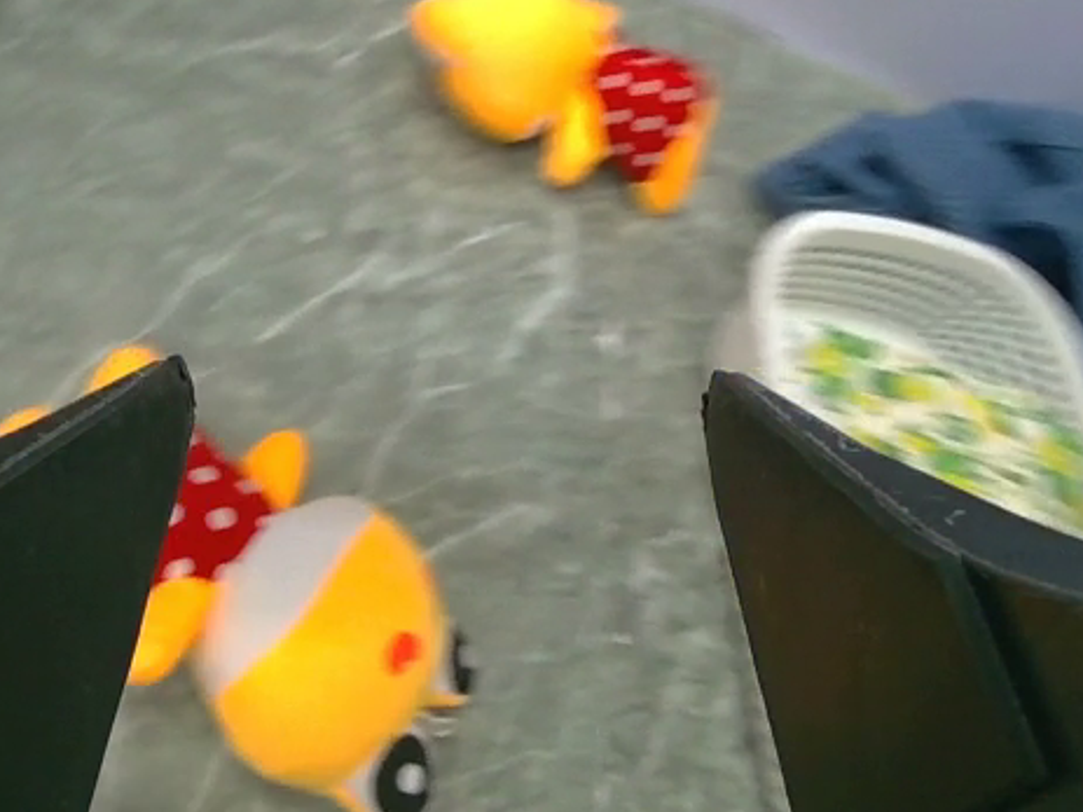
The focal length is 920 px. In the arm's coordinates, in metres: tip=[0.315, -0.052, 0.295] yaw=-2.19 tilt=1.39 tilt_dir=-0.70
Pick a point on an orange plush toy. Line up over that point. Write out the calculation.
Orange plush toy: pixel (307, 611)
Spot straight below the gripper: (232, 588)
Error right in the image ≈ 0.025 m
Error up in the image ≈ -0.008 m
Image right, in the arm's axes = (cos(yaw), sin(yaw)) = (cos(-2.19), sin(-2.19)) = (-0.580, -0.814)
Image up, in the arm's axes = (-sin(yaw), cos(yaw)) = (0.814, -0.580)
Move = error right * image right + error up * image up = 0.025 * (-0.580, -0.814) + (-0.008) * (0.814, -0.580) = (-0.021, -0.016) m
Goal = tip + move = (0.315, -0.052) + (-0.021, -0.016) = (0.294, -0.068) m
Distance to move = sqrt((-0.021)^2 + (-0.016)^2) = 0.026 m
Lined up before moving (within 0.02 m)? 0.026 >= 0.02, so no
